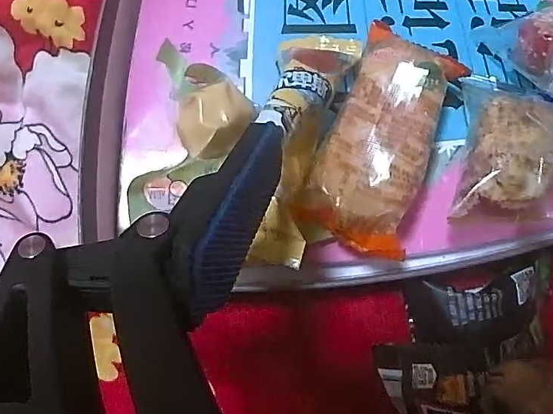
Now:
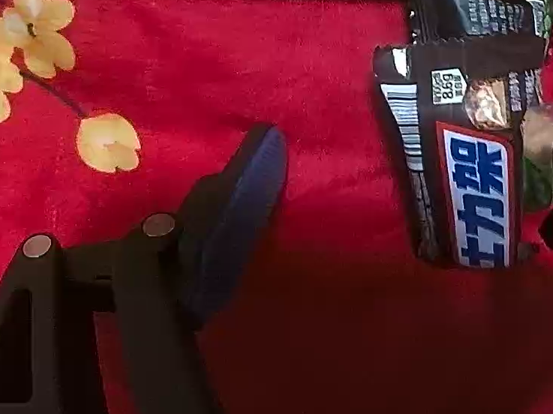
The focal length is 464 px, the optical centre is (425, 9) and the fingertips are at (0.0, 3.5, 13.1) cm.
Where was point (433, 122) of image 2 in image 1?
[413, 400]
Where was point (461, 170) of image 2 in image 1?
out of view
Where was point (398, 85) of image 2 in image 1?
[392, 370]
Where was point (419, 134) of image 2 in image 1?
[406, 408]
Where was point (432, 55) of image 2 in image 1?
[415, 353]
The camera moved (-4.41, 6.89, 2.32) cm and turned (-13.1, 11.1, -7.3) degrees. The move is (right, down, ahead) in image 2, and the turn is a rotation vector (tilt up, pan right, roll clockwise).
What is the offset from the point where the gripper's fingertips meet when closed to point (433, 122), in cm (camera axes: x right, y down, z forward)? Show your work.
Match in image 1: (413, 400)
Lens distortion: too large to triangulate
Depth ≈ 11.0 cm
Right of the camera = (x − centre x) × depth / focal length = (433 − 425) × 11.0 / 464 = 0.2 cm
Down from the camera = (y − centre y) × depth / focal length = (122 − 9) × 11.0 / 464 = 2.7 cm
From the fingertips = (right, down, depth) − fingertips = (0.2, 2.7, 11.0) − (0.0, 3.5, 13.1) = (0.2, -0.8, -2.1) cm
Between the fingers? maybe
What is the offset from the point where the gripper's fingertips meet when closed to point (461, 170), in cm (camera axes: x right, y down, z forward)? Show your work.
Match in image 1: out of view, so can't triangulate
Depth ≈ 11.1 cm
Right of the camera ≈ 0.9 cm
Down from the camera ≈ 4.0 cm
From the fingertips = (right, down, depth) − fingertips = (0.9, 4.0, 11.1) − (0.0, 3.5, 13.1) = (0.9, 0.5, -2.0) cm
Between the fingers? yes
